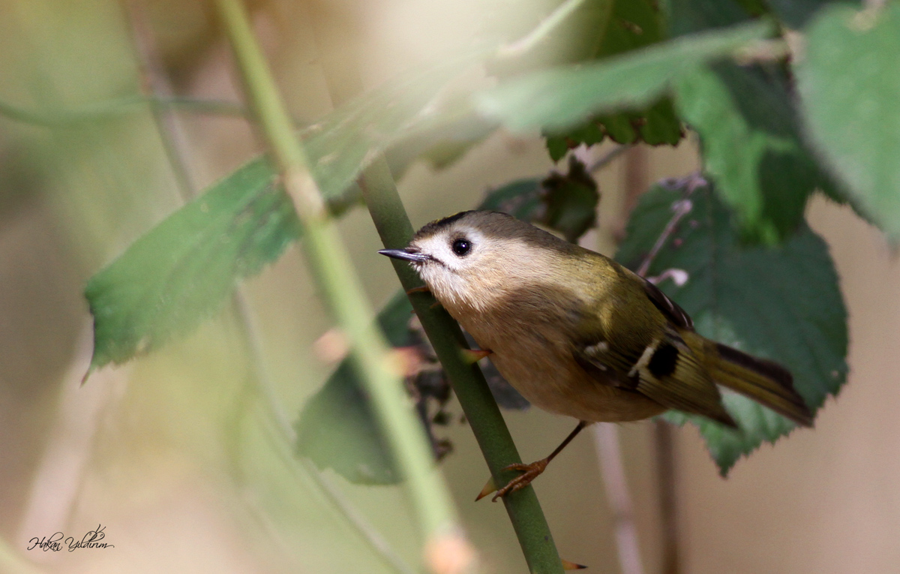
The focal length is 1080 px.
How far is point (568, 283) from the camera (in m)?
0.224
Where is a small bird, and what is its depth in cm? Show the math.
Pixel: (580, 330)
Edge pixels: (379, 251), (811, 424)
Apparent size = sqrt((811 - 379)^2 + (424 - 251)^2) = 465 px
Real size ≈ 9.6 cm
Distance from the camera = focal length * real size / apparent size = 1080 * 9.6 / 465 = 22.3 cm
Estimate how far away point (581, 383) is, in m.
0.223
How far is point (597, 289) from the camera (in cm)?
22.7
